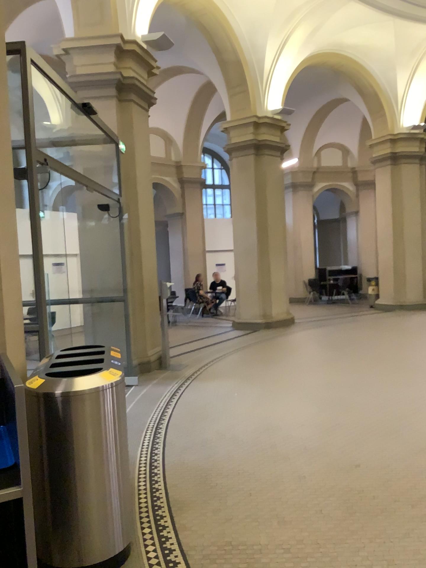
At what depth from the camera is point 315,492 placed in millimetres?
3131

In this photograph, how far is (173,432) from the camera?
4.35m

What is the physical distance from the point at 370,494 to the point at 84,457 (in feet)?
6.16

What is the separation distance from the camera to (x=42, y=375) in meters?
2.65

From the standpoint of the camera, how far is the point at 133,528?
2543 mm

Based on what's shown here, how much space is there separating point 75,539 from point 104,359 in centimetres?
108

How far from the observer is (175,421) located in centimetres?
463

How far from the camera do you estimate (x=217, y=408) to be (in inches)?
195

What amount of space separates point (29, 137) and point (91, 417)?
1836mm

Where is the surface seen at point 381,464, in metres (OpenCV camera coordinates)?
(1.24, 1.34, 3.51)

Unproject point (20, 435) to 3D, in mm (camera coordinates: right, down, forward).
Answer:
(-678, 533, 1663)

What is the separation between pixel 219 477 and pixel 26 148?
2.60 m

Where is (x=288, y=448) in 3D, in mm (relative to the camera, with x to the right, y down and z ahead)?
(607, 1351, 3875)

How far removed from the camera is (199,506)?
3.03 metres

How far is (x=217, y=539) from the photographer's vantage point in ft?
8.75

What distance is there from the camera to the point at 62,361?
2914mm
